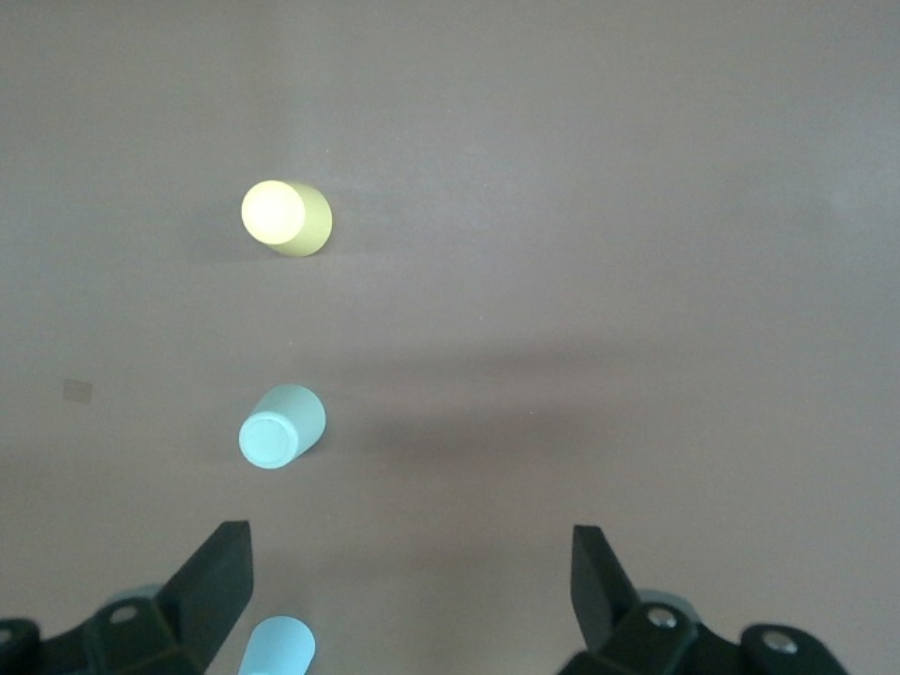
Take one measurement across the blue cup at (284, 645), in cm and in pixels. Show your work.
Real size ≈ 7.5 cm
Edge pixels: (248, 645), (315, 645)
Size in pixels = 315 - 248 = 67 px
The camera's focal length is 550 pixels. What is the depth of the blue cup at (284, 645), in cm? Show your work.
Depth = focal length * real size / size in pixels = 550 * 7.5 / 67 = 61.6 cm
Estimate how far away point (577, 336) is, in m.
0.589
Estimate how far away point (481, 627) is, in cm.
63.0
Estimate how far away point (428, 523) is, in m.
0.612
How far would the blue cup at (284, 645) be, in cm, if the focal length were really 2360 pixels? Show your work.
Depth = focal length * real size / size in pixels = 2360 * 7.5 / 67 = 264.2 cm
